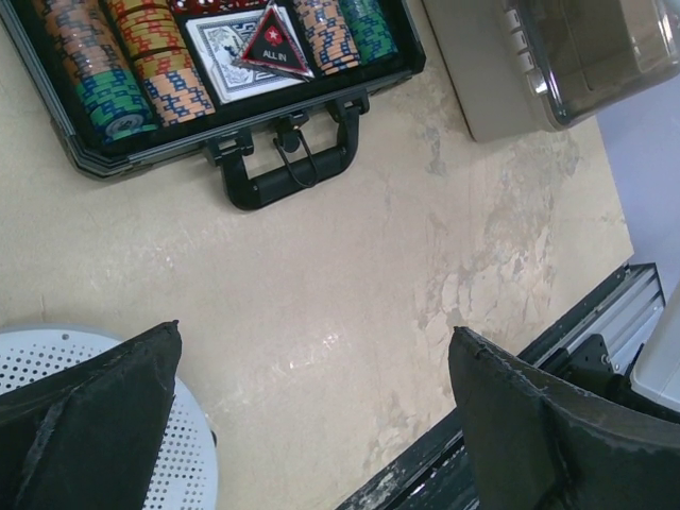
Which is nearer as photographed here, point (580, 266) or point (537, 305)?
point (537, 305)

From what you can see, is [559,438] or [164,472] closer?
[559,438]

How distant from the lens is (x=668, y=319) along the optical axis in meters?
0.38

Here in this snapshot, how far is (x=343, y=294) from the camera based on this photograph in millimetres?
428

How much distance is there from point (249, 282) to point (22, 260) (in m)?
0.16

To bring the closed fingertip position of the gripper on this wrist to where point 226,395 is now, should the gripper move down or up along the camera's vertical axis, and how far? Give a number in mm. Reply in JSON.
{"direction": "down", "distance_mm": 87}

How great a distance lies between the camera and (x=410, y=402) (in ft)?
1.51

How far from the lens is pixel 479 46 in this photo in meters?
0.47

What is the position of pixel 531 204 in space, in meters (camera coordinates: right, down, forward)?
(0.247, -0.065, 0.588)

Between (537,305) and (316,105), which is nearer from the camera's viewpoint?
(316,105)

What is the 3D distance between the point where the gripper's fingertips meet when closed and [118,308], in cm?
23.4

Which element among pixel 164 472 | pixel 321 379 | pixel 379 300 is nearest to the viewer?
pixel 164 472

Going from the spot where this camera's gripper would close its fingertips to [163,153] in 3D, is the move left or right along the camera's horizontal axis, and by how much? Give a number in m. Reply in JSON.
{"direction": "left", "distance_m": 0.110}

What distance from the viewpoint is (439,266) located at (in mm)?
495

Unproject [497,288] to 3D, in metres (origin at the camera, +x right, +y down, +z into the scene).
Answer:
(0.187, 0.040, 0.542)

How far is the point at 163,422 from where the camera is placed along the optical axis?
13.1cm

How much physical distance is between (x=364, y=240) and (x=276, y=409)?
17.5cm

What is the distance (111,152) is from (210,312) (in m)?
0.14

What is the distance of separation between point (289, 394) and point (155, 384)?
281 millimetres

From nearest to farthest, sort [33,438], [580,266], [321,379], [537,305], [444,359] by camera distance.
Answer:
[33,438]
[321,379]
[444,359]
[537,305]
[580,266]

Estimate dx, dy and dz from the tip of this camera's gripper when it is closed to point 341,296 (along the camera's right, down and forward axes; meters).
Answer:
(0.009, 0.014, 0.279)

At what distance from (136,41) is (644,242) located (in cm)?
76.3

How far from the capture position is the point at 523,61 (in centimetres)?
42.3

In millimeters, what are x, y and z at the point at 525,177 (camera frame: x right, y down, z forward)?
(238, -99, 585)

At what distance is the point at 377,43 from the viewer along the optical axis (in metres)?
0.41

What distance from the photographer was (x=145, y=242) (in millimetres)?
339

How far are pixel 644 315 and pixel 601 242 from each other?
15.2 centimetres
